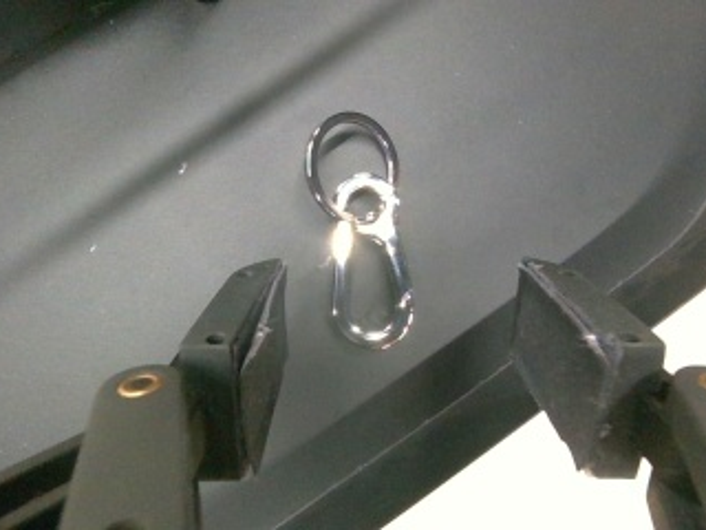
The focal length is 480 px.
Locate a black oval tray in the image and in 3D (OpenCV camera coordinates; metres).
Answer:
(109, 199), at (-0.068, -0.018, 0.133)

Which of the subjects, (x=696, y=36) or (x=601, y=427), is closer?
(x=601, y=427)

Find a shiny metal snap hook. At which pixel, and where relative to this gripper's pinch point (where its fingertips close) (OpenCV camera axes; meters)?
(369, 274), offset (-0.005, -0.005, 0.027)

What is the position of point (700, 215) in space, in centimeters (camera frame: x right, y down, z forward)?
(10.9, -1.6, 14.8)

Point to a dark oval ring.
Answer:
(351, 151)

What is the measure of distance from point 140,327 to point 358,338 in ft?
0.203

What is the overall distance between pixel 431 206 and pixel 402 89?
3.5 centimetres

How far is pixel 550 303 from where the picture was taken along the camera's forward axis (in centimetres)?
8.7

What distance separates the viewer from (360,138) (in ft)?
0.458

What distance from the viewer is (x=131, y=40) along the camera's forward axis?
133 millimetres

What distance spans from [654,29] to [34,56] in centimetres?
18.3

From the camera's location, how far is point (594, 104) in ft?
0.481

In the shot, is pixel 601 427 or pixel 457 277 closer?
pixel 601 427

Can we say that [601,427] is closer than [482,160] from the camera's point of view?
Yes

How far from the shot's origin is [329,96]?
0.139 m

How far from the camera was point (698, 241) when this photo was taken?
0.464 ft

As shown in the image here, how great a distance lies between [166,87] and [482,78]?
3.60 inches

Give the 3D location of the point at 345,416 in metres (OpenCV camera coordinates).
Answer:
(-0.002, 0.044, 0.140)

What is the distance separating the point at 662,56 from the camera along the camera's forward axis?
0.149 m

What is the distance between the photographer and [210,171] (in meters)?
0.136
